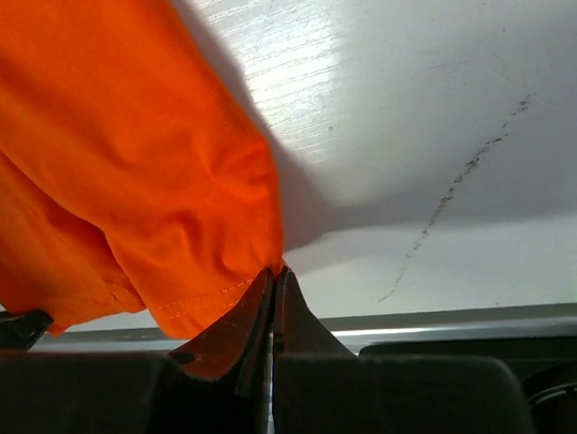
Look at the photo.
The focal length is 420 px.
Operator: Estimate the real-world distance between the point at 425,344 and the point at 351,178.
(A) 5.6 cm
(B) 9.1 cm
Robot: (B)
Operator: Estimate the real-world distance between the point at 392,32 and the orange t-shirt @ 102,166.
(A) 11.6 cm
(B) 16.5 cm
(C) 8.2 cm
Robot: (A)
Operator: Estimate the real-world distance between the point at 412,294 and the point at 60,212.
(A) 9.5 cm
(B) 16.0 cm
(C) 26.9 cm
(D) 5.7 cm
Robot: (B)
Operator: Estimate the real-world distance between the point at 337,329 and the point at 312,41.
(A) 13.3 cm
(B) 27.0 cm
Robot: (A)
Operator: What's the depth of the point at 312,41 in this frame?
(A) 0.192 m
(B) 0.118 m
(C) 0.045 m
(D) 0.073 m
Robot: (B)
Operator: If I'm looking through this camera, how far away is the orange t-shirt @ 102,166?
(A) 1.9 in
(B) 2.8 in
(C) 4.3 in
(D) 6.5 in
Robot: (D)
